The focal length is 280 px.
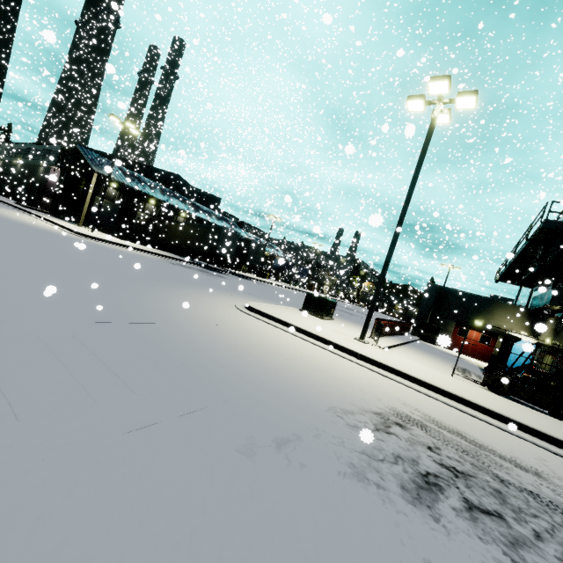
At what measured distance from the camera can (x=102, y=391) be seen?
10.2 feet

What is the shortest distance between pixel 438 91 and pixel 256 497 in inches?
528

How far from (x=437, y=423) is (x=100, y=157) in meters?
37.5

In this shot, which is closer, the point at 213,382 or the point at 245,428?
the point at 245,428

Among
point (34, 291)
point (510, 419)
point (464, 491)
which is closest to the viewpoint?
point (464, 491)

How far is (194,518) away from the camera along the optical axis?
199cm

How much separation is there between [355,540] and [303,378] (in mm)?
3312

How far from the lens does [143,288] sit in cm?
936

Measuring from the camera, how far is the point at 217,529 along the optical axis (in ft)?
6.43

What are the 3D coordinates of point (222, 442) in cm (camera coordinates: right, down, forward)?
(-61, 164, 288)

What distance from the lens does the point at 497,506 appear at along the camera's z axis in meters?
3.32

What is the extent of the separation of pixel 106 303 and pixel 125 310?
0.44 m

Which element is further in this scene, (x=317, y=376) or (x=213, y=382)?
(x=317, y=376)

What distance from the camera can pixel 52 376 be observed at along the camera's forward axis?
3072mm

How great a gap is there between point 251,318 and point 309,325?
7.61 ft

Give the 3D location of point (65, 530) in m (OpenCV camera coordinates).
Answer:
(-1.27, 1.47, 1.66)

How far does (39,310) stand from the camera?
186 inches

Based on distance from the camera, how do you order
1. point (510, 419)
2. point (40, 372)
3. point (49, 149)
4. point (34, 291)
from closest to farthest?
point (40, 372)
point (34, 291)
point (510, 419)
point (49, 149)

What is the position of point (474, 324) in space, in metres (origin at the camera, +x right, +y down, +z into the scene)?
(15.91, 3.51, 23.19)

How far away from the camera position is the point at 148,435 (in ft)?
8.66

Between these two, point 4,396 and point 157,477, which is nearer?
point 157,477

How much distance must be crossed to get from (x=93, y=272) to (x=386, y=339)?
522 inches

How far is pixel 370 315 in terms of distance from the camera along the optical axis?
11133mm
